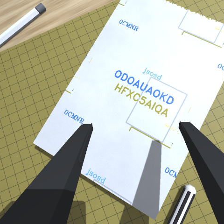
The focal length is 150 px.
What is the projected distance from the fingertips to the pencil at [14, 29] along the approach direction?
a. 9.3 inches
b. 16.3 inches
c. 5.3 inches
c
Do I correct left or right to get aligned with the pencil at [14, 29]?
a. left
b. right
a
